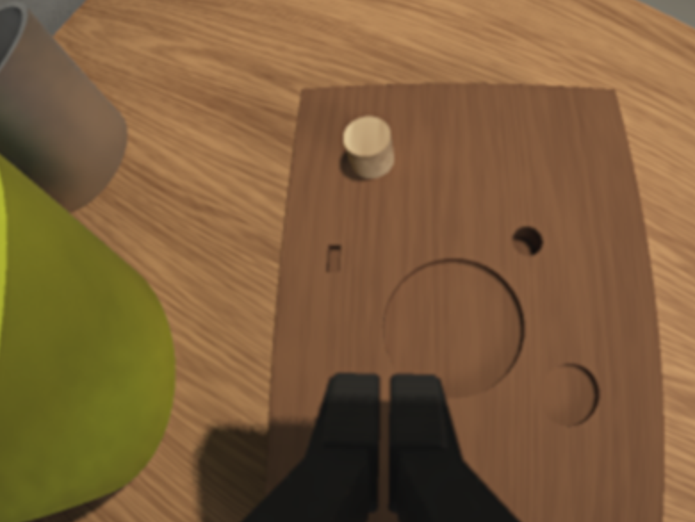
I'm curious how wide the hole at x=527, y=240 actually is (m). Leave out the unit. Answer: 0.010
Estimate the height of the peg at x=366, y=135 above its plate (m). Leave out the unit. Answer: 0.015
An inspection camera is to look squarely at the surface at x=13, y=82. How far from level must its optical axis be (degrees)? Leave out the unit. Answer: 0
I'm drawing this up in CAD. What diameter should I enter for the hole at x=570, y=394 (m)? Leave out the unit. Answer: 0.020
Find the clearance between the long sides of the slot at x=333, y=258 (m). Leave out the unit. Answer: 0.005
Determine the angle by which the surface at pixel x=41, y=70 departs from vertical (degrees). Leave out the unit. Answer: 0
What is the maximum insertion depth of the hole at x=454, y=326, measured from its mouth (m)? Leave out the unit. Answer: 0.004
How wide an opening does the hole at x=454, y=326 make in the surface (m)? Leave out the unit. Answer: 0.044
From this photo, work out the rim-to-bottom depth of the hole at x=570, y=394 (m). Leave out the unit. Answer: 0.003
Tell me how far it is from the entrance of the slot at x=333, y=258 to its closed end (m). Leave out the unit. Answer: 0.004
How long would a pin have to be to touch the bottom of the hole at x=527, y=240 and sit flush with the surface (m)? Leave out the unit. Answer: 0.011
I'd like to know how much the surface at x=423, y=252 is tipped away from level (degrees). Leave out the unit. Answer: 1
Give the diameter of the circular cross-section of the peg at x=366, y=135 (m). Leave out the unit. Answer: 0.015
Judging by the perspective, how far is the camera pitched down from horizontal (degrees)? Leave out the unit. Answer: 69
